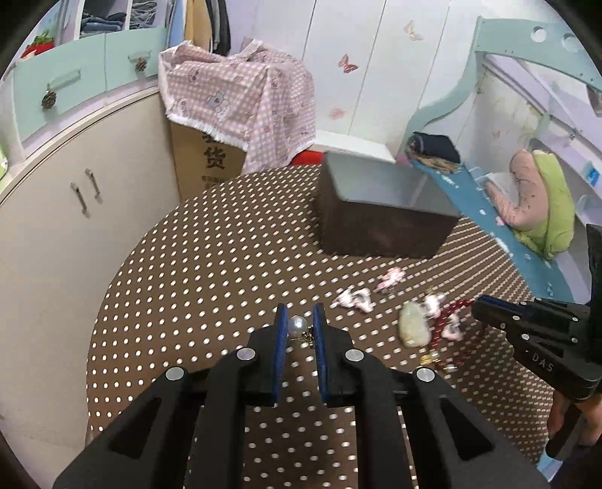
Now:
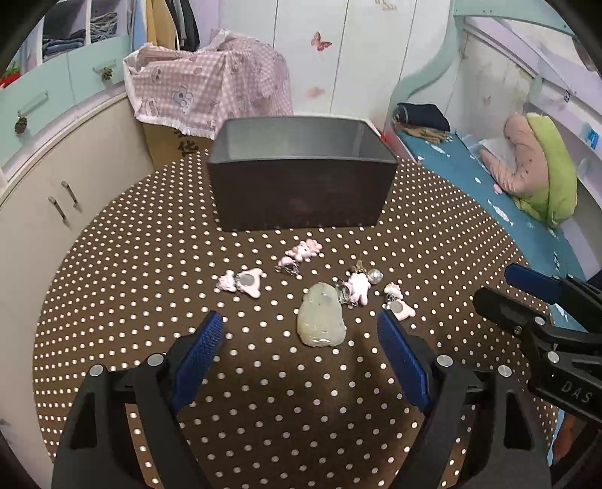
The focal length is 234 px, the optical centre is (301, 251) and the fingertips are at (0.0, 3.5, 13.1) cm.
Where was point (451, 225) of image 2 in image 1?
[480, 260]
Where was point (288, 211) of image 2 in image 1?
[375, 244]
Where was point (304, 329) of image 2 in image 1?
[405, 335]
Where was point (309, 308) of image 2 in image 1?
[406, 320]
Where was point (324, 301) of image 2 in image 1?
[414, 315]
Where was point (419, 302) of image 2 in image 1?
[466, 316]
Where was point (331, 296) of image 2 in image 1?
[418, 312]
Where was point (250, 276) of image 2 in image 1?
[359, 295]
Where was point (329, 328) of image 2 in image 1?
[420, 334]
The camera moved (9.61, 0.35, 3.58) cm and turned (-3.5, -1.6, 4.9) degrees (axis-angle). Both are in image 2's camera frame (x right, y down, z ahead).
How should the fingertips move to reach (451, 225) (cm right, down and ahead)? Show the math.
In image 1: (480, 260)
Lens distortion: too large to triangulate
Depth ≈ 22.1 cm
Right of the camera ≈ 16.7 cm
Down from the camera ≈ -2.9 cm
From the fingertips = (right, down, depth) − fingertips = (16.7, -2.9, 22.1) − (0.0, 3.5, 13.1) = (16.7, -6.4, 9.0) cm
Between the fingers? no
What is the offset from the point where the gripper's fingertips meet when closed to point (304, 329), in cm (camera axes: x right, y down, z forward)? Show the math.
In image 1: (405, 335)
Lens distortion: too large to triangulate
Depth ≈ 13.7 cm
Right of the camera = (x − centre x) × depth ÷ focal length = (304 − 301) × 13.7 ÷ 234 = 0.2 cm
Down from the camera = (y − centre y) × depth ÷ focal length = (329 − 251) × 13.7 ÷ 234 = 4.6 cm
From the fingertips = (right, down, depth) − fingertips = (0.2, 4.6, 13.7) − (0.0, 3.5, 13.1) = (0.2, 1.1, 0.6) cm
Between the fingers? maybe
